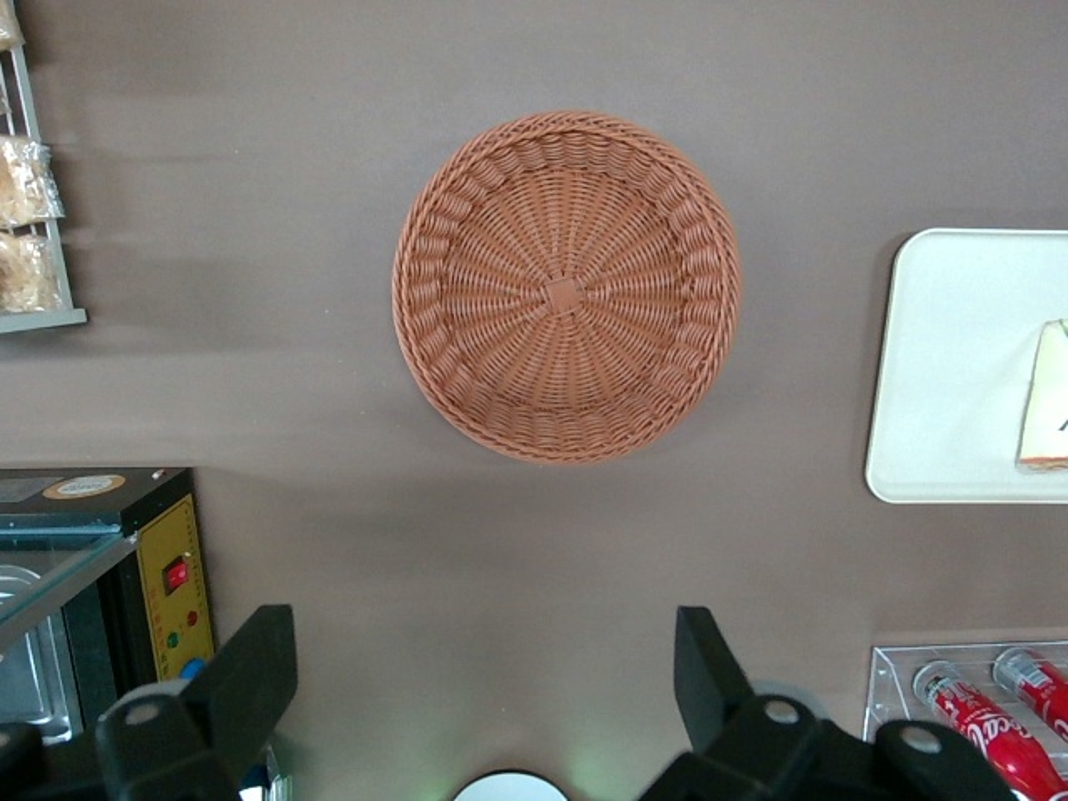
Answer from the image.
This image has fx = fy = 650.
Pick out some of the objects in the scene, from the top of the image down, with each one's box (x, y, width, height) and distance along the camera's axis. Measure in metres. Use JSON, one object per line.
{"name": "round wicker basket", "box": [392, 112, 349, 350], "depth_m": 0.581}
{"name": "white rectangular tray", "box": [866, 229, 202, 273], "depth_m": 0.606}
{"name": "clear plastic food package", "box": [0, 234, 63, 80], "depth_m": 0.547}
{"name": "clear plastic tray", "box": [0, 564, 82, 180], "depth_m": 0.527}
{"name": "clear plastic tray", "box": [863, 641, 205, 135], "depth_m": 0.689}
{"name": "red soda bottle", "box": [913, 661, 155, 140], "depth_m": 0.586}

